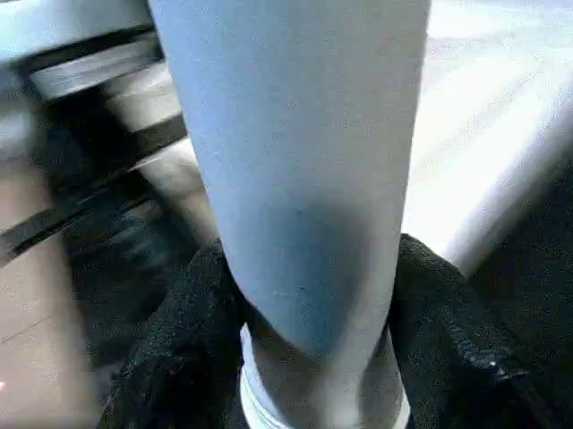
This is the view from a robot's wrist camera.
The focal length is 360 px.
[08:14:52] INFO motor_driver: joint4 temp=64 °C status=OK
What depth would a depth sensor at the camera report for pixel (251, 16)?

0.043 metres

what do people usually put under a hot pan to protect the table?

a trivet

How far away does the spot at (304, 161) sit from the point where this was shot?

0.053 metres

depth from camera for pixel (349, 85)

0.048 metres

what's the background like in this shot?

blurry, mixed dark and bright areas

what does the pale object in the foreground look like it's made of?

smooth plastic or painted metal

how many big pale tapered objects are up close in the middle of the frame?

There is one.

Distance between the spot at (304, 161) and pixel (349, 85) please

0.012 metres

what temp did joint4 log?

64 °C

